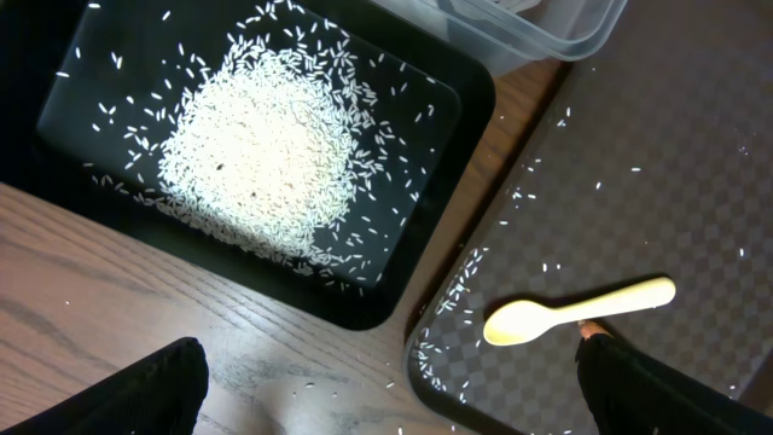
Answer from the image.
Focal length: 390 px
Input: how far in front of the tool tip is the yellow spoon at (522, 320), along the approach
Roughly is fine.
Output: about 16cm
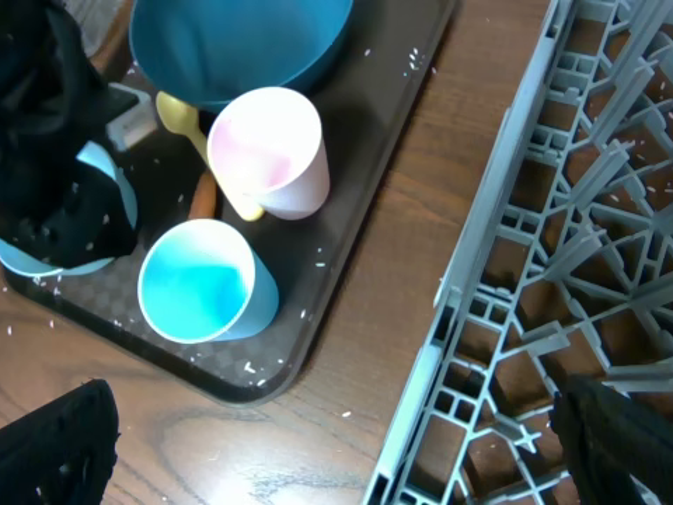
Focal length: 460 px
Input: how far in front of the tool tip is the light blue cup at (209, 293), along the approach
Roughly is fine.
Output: about 22cm
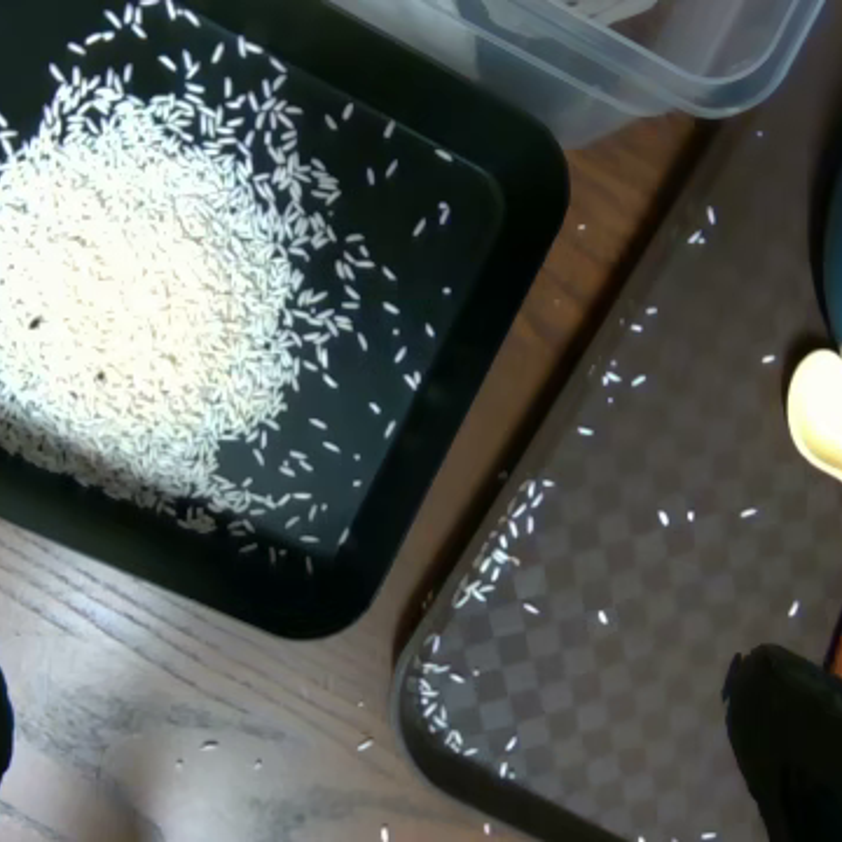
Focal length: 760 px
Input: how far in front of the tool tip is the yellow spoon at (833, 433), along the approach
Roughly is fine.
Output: about 19cm
